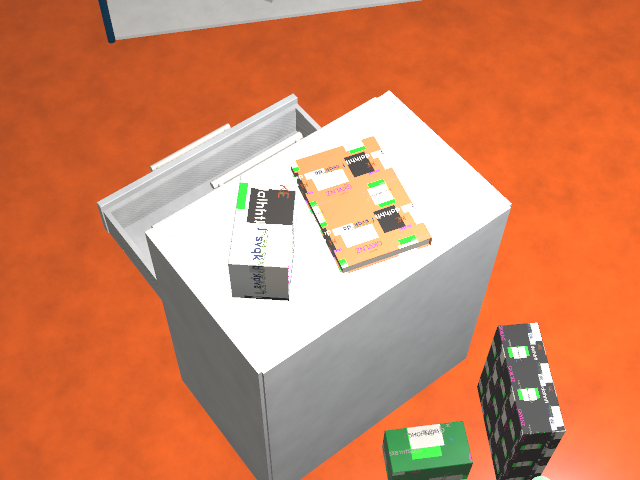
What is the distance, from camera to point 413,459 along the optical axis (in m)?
1.399

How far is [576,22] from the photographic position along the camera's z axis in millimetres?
2013

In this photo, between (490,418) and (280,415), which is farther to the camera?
(490,418)

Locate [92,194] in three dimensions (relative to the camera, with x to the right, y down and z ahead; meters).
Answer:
(-0.417, -0.083, 1.748)

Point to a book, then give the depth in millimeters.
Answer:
(359,205), 1198 millimeters

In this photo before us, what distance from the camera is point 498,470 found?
1433 mm

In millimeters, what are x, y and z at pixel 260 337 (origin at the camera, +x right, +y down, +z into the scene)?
(-69, 114, 1110)

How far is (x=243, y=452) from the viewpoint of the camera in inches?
55.99

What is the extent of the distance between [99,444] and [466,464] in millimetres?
563

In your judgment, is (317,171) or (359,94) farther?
(359,94)

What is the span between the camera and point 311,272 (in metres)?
1.161

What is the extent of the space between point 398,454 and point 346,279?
37.4cm

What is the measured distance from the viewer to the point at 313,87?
6.240 ft

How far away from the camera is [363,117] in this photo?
4.271ft

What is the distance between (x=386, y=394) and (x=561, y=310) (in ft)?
1.250

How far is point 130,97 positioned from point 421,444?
0.916 meters

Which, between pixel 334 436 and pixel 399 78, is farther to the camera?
pixel 399 78

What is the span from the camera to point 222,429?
1469 millimetres
